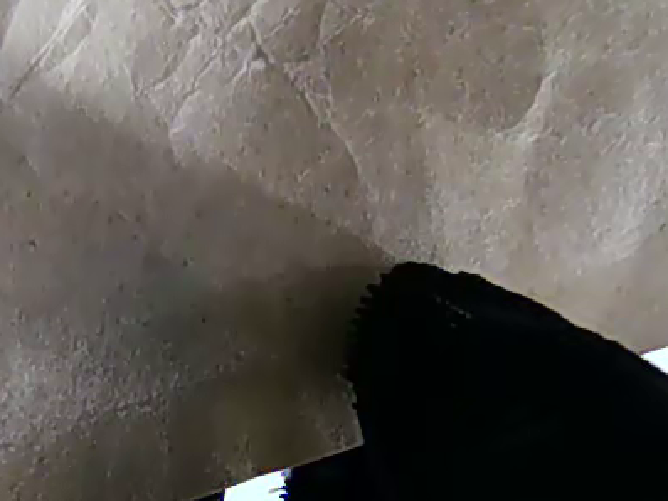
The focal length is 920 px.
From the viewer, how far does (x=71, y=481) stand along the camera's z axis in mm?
90

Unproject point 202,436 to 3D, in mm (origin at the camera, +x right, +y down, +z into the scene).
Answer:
(-14, 20, 96)

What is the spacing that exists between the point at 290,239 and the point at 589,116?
43 millimetres

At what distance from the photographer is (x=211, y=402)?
97 millimetres

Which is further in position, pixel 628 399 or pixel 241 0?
pixel 241 0

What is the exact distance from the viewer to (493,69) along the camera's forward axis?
4.53 inches

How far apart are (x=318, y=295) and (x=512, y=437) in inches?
1.37

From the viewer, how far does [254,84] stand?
0.10 m

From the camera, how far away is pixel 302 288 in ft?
0.33

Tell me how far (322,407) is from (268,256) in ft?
0.06

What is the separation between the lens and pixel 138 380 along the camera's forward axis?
0.305 ft

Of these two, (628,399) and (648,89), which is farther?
(648,89)

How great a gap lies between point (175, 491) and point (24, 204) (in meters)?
0.03

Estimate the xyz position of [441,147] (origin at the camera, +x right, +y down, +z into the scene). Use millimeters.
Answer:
(12, -11, 112)

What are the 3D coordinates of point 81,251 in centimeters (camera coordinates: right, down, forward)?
(-2.5, 0.0, 9.0)

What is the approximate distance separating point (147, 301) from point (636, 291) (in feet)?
0.22

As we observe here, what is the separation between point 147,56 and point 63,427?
0.04 m

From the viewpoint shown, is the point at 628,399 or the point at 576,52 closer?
the point at 628,399

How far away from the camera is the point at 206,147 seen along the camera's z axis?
9.6 cm

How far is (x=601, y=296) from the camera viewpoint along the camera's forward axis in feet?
0.41

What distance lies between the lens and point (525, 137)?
0.386 feet
